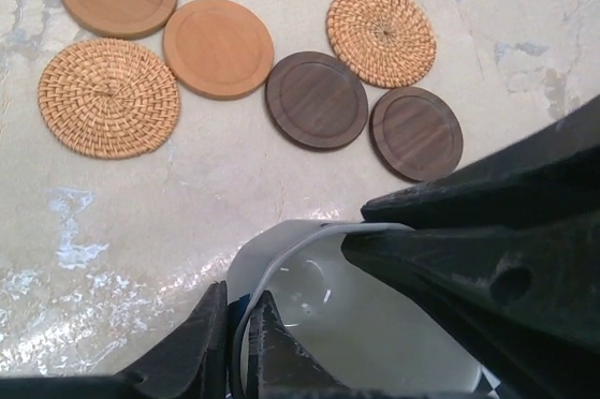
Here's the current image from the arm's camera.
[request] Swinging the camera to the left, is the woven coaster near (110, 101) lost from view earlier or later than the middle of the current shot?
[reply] later
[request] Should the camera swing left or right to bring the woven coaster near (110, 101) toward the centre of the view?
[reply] left
